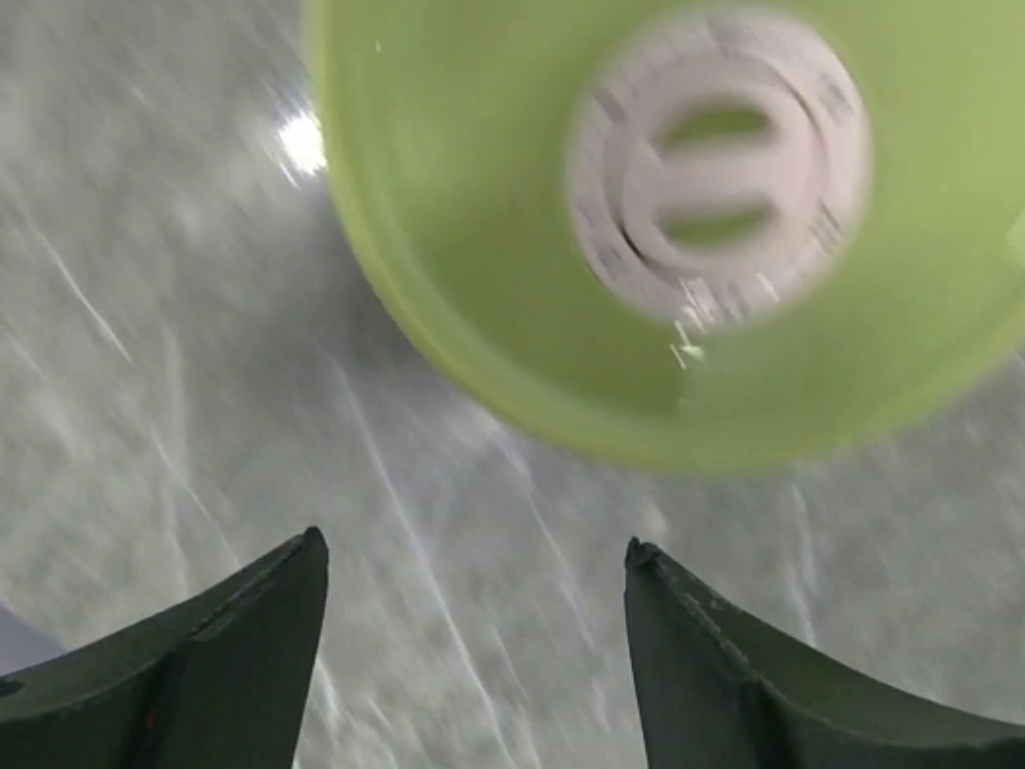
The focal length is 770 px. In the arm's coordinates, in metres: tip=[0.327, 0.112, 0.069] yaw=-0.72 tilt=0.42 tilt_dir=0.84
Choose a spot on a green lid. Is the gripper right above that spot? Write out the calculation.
Green lid: at (697, 231)
Going straight down, the gripper lands at: (484, 431)
Offset right in the image ≈ 0.034 m
Offset up in the image ≈ 0.063 m
Image right, in the arm's axes = (cos(yaw), sin(yaw)) = (cos(-0.72), sin(-0.72)) = (0.752, -0.659)
Image up, in the arm's axes = (-sin(yaw), cos(yaw)) = (0.659, 0.752)
Move = offset right × image right + offset up × image up = 0.034 × (0.752, -0.659) + 0.063 × (0.659, 0.752) = (0.067, 0.025) m
Target = tip + move = (0.327, 0.112) + (0.067, 0.025) = (0.394, 0.137) m
Length of the move = √(0.067² + 0.025²) = 0.072 m
Lined up (within 0.02 m)? 0.072 ≥ 0.02, so no
